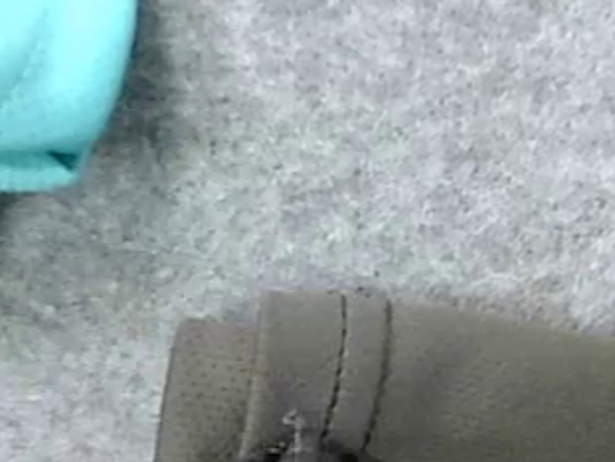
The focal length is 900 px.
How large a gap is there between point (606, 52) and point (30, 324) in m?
0.09

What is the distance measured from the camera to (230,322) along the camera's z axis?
0.418 ft

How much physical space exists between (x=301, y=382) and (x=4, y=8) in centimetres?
5.9

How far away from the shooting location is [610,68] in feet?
0.44

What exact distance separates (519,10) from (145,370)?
7.6 centimetres

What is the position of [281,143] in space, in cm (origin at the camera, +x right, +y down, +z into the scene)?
(-0.4, -1.3, 13.4)

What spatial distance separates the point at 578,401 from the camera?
4.79 inches

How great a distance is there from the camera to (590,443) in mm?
122

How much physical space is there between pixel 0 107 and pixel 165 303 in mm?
40

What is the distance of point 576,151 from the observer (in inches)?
5.28

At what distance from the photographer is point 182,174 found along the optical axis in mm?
133

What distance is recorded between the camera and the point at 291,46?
0.14 m

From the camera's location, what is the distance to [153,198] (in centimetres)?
13.3

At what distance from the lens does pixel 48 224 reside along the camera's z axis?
13.3 centimetres

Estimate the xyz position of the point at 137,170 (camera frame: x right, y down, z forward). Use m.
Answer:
(-0.025, -0.009, 0.133)

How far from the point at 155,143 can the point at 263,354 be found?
35mm

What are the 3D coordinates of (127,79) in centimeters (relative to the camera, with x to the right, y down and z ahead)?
(-2.6, -2.2, 13.4)
